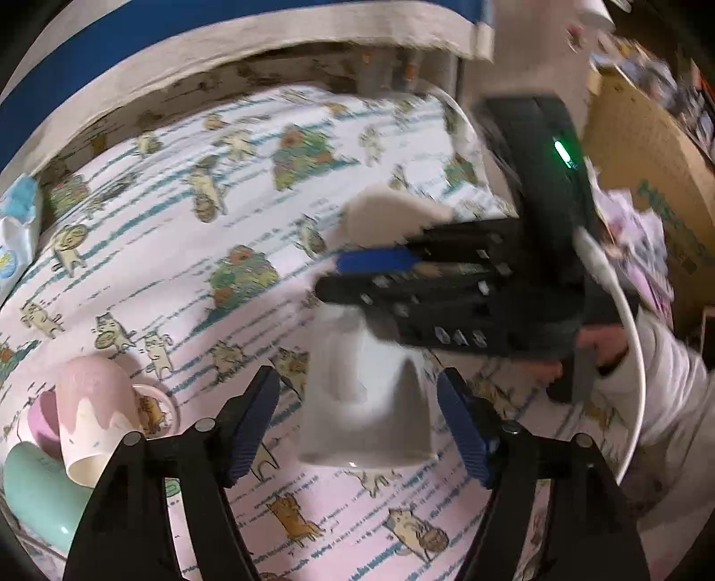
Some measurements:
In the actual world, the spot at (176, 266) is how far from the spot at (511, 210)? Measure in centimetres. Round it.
Roughly 47cm in a straight line.

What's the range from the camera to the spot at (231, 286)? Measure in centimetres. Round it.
27cm.

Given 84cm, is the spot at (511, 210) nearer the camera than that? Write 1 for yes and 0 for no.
1

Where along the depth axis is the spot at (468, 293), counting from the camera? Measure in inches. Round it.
That's 5in.

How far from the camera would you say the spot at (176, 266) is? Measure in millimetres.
Somewhere near 211mm.

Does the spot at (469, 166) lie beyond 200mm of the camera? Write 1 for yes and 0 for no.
1

